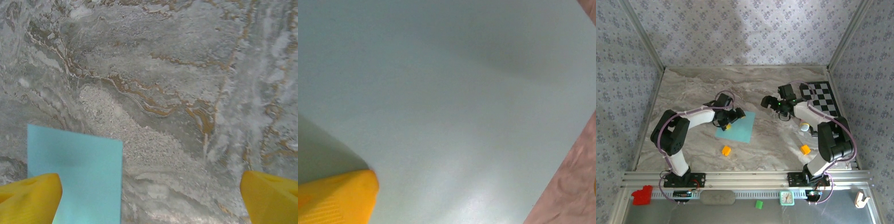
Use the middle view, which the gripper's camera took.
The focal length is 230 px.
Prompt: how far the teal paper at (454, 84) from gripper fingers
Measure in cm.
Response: 4.2 centimetres

